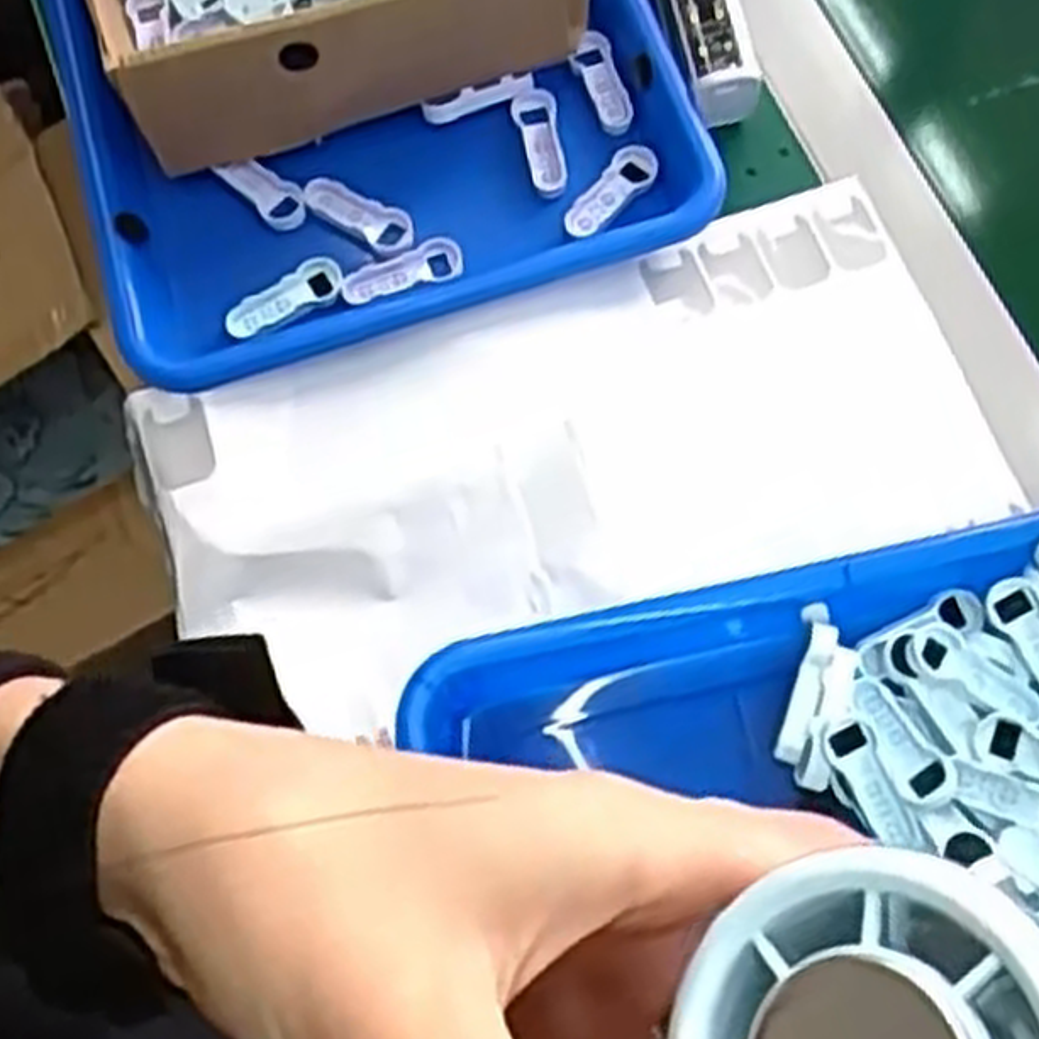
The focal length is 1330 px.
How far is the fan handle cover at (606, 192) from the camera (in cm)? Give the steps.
Opposite edges: (649, 148), (574, 239)
Physical size ≈ 5.0 cm
Size in the image = √((649 - 574)² + (239 - 148)²) = 118 px
Distance from the camera = focal length × physical size / size in the image = 1330 × 5.0 / 118 = 56.4 cm
